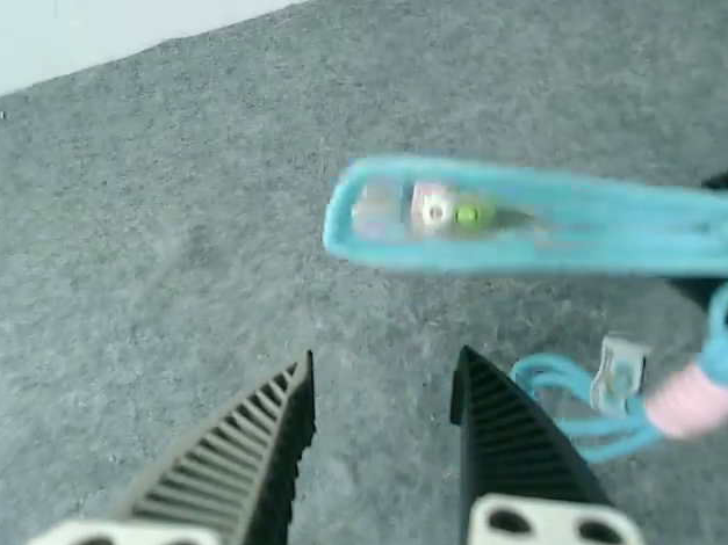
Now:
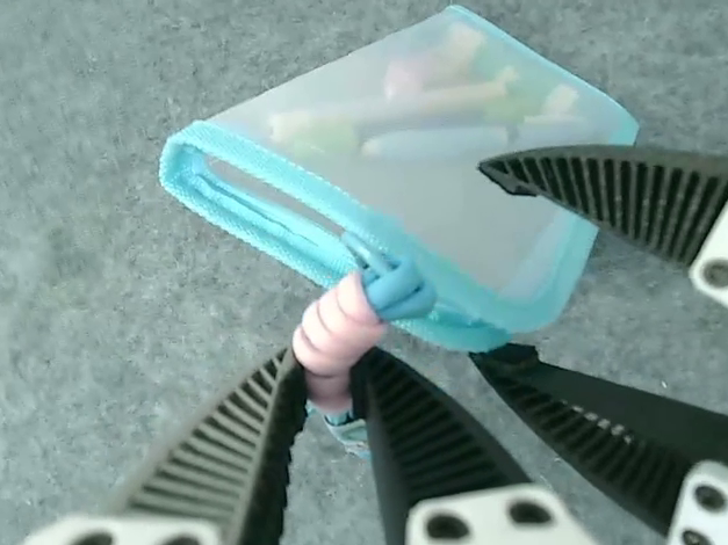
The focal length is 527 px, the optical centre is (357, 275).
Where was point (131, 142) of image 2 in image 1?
[280, 167]
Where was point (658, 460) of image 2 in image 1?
on the gripper
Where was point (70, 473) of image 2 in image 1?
[153, 444]
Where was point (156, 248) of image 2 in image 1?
[281, 259]
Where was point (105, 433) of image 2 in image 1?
[196, 410]
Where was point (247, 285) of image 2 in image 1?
[356, 308]
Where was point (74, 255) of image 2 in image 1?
[208, 251]
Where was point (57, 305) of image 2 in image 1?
[182, 289]
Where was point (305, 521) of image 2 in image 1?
out of view
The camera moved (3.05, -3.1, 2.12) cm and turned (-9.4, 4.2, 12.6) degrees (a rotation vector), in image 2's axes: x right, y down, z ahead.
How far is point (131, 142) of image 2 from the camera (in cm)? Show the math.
Match in image 1: (280, 167)
Lens distortion: small
Without the rotation = (280, 167) rotated by (9.4, -4.2, -12.6) degrees = (203, 97)
Shift in x = 203 - 131 = 72 px
Pixels from centre = 203 - 357 = -154 px
Depth = (focal length * move right - pixels from centre * move ahead) / shift = (527 * 3.05 - (-154) * 2.12) / 72 = (1607.35 - (-326.48)) / 72 = 1933.83 / 72 = 26.9 cm
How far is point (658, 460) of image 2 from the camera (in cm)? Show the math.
Match in image 1: it moves with the camera, so can't triangulate
Estimated depth ≈ 10.4 cm
